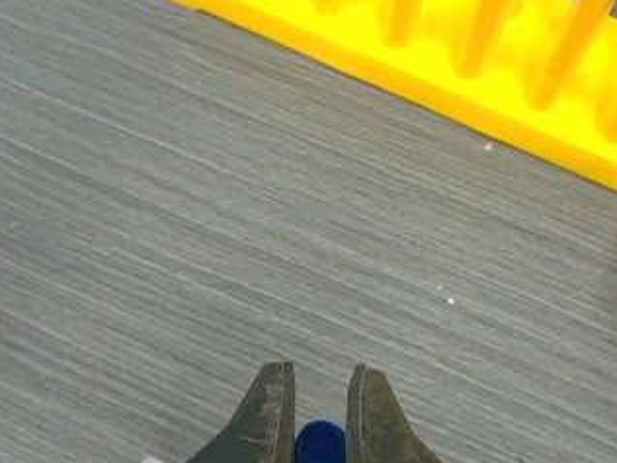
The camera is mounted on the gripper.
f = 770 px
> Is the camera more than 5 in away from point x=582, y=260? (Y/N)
Y
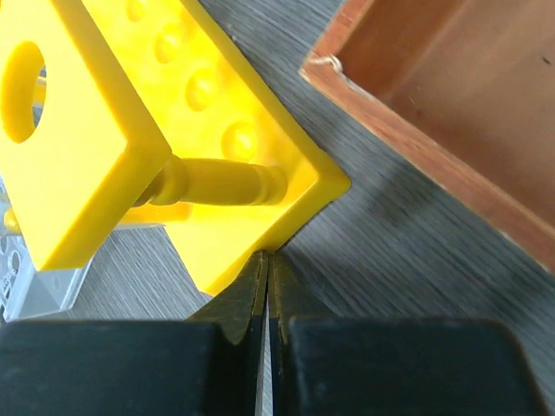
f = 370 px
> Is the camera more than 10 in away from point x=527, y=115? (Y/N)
N
